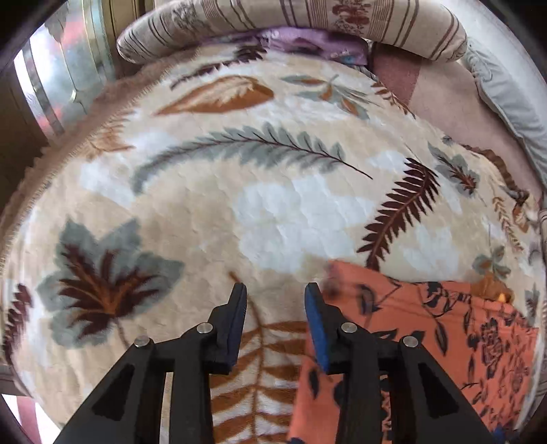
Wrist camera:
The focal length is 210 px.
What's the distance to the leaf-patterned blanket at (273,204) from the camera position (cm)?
17.2
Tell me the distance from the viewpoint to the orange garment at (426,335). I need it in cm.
11.6
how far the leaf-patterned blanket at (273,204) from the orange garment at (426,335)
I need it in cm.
16.7
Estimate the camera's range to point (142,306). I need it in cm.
12.0
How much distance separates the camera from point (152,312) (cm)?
12.0
